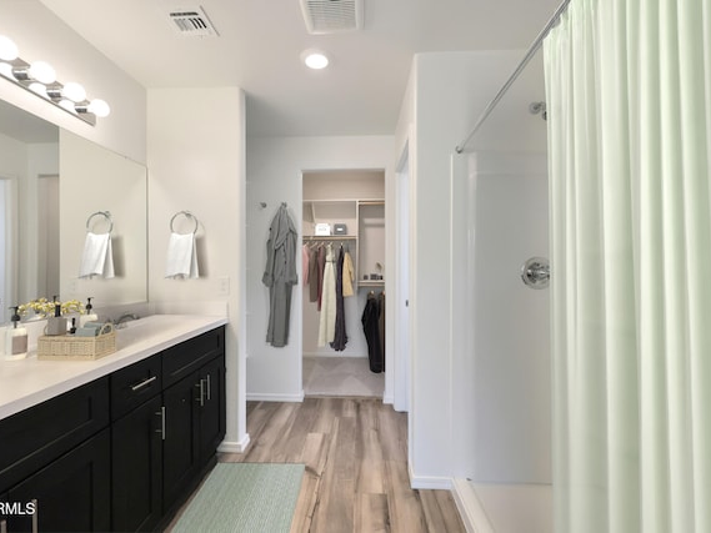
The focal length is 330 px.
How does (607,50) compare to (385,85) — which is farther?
(385,85)

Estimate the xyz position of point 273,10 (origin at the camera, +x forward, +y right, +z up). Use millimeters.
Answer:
(1564, -395, 1222)

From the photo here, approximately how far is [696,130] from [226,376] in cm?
241

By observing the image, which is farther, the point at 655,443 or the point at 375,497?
the point at 375,497

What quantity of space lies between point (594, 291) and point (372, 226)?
12.4ft

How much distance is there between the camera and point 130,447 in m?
1.29

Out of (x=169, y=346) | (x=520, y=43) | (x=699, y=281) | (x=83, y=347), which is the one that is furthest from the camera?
(x=520, y=43)

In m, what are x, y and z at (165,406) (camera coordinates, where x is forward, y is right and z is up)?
(1.54, -0.90, -0.66)

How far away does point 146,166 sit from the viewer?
2269 millimetres

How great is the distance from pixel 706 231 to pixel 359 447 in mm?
2294

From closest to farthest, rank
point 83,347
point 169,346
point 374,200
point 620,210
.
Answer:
point 620,210, point 83,347, point 169,346, point 374,200

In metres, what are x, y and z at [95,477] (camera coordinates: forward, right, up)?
(1.11, -0.90, -0.73)

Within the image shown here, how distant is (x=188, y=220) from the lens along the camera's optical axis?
226 cm

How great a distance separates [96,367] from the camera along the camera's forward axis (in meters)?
1.13

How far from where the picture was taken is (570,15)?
2.77 ft

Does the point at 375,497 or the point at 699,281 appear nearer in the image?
the point at 699,281

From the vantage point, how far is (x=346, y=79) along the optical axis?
216cm

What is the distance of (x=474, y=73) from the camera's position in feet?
6.39

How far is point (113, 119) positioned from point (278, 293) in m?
1.77

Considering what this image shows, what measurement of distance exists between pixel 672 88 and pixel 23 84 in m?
2.28

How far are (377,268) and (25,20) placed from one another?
374 centimetres

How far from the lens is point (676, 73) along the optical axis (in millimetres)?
573

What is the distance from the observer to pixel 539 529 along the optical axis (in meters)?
1.53
